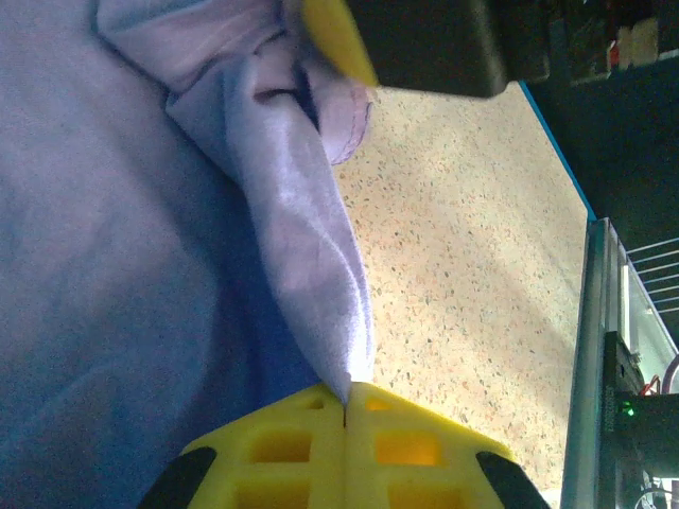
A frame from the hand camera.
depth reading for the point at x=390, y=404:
7.9 cm
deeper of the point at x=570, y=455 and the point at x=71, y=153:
The point at x=570, y=455
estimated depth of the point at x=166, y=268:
12.4 cm
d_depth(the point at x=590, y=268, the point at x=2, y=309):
35.7 cm
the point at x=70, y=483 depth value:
9.2 cm
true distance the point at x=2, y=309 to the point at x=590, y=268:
50.4 cm
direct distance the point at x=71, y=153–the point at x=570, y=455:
32.5 cm
